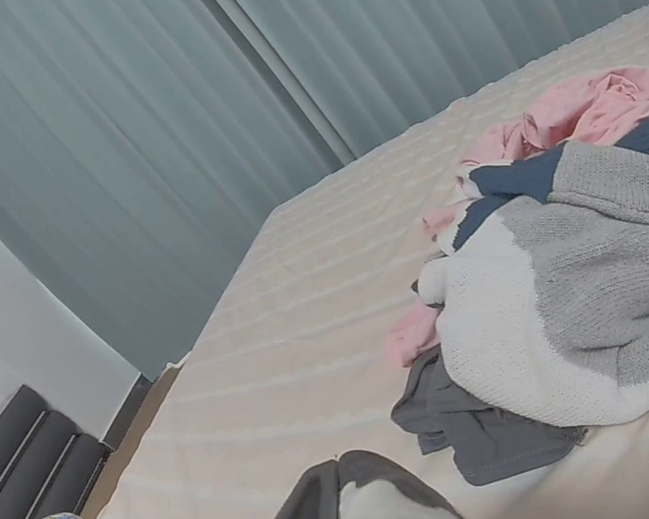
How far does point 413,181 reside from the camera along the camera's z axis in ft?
2.241

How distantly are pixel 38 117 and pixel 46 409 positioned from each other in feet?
4.244

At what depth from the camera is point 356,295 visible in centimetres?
51.1

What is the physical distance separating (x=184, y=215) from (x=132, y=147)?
0.331 metres

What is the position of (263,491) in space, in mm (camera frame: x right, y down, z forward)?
(-60, 225, 335)

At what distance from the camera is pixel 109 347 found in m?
1.896

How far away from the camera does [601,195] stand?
8.41 inches

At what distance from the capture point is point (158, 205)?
144.2cm

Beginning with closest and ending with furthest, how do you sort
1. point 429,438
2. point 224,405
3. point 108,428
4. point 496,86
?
1. point 429,438
2. point 224,405
3. point 496,86
4. point 108,428

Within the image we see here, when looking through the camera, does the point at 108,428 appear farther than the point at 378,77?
Yes

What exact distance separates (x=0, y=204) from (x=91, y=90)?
2.688 feet

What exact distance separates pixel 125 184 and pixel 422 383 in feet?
4.783

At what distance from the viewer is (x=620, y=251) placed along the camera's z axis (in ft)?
0.642

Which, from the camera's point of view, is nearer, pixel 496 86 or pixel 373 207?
pixel 373 207

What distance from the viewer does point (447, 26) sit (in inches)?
38.61

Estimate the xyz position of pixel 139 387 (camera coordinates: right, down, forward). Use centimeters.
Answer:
(-103.3, 71.0, 194.4)

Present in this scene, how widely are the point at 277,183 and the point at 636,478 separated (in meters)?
1.282

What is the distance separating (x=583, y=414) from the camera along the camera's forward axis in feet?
0.602

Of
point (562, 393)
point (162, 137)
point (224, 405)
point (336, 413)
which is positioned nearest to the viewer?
point (562, 393)

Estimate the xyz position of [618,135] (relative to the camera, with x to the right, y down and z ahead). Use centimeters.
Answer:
(22.7, -9.7, 24.2)

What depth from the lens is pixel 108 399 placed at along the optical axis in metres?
1.772

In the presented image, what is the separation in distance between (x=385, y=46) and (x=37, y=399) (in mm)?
2028

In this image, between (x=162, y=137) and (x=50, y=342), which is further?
(x=50, y=342)
